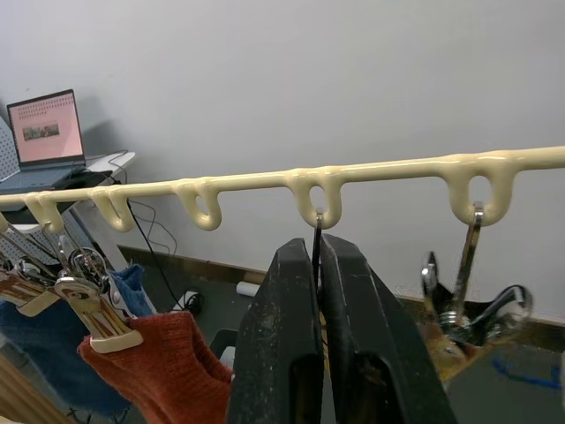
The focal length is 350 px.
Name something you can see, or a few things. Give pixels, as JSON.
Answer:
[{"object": "hanger clip", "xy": [316, 231]}]

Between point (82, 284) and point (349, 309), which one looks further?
point (82, 284)

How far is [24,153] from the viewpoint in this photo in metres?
1.103

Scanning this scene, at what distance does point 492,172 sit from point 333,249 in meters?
0.052

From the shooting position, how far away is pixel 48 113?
1.036 metres

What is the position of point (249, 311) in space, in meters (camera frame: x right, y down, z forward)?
(-0.007, 0.022, 0.072)

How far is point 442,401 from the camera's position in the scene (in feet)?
0.186

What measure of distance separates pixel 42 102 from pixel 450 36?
1121 mm

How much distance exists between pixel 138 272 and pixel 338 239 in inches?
5.53

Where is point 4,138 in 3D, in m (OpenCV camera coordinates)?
(-0.911, -0.232, 1.111)

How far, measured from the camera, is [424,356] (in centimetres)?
6.3

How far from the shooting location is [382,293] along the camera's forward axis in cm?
7.3

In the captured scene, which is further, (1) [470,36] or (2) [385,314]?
(1) [470,36]

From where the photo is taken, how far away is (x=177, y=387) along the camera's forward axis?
165 millimetres

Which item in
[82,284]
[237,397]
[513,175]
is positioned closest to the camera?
[237,397]

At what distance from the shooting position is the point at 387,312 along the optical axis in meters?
0.068

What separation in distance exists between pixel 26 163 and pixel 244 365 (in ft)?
4.416

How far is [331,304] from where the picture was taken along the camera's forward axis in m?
0.076
